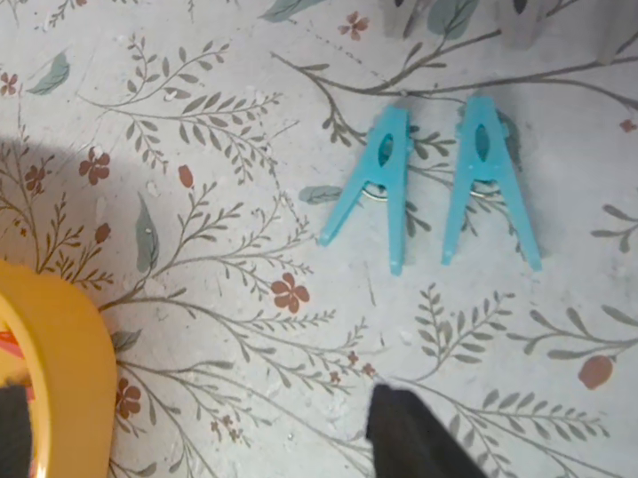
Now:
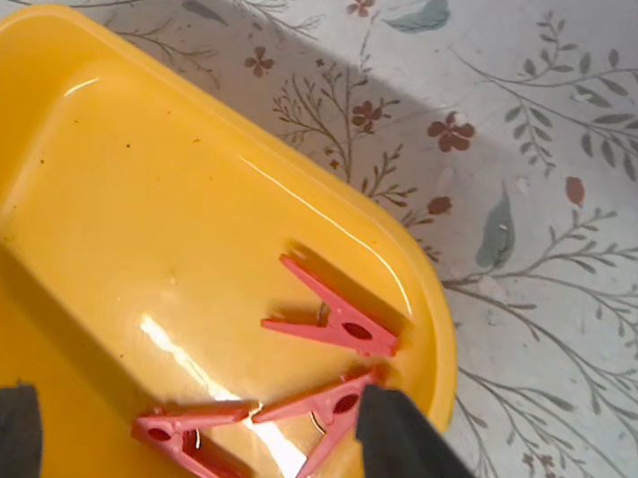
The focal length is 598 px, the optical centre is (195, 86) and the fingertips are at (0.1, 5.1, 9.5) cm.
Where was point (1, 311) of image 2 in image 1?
out of view
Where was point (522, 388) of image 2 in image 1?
[194, 365]
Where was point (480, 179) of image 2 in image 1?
[123, 197]
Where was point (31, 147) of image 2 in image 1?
out of view
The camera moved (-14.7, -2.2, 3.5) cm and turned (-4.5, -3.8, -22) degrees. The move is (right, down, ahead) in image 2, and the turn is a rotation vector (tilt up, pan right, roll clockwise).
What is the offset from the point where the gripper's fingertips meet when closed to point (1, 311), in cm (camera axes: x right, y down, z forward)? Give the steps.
Same point in image 1: out of view, so can't triangulate
Estimated depth ≈ 32.1 cm
Right of the camera ≈ -10.4 cm
Down from the camera ≈ 11.3 cm
Offset = (right, down, depth) - fingertips = (-10.4, 11.3, 32.1) - (0.1, 5.1, 9.5) = (-10.5, 6.2, 22.6) cm
If I closed now, would that point be between the fingertips? no
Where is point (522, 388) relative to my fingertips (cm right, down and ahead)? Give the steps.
Same point in image 1: (194, 365)
Lens distortion: small
Corrected for the turn = (194, 365) rotated by (4.5, 3.8, 22) degrees = (140, 298)
Disparity in x = 140 - 522 = -382 px
Pixels from centre = 140 - 195 = -55 px
Depth = (focal length * move right - pixels from centre * move ahead) / disparity = (598 * (-14.7) - (-55) * 3.5) / (-382) = (-8790.6 - (-192.5)) / (-382) = -8598.1 / (-382) = 22.5 cm
Right of the camera ≈ 12.3 cm
Down from the camera ≈ 10.6 cm
Offset = (right, down, depth) - fingertips = (12.3, 10.6, 22.5) - (0.1, 5.1, 9.5) = (12.2, 5.5, 13.0) cm
If I closed now, would that point be between the fingertips? no
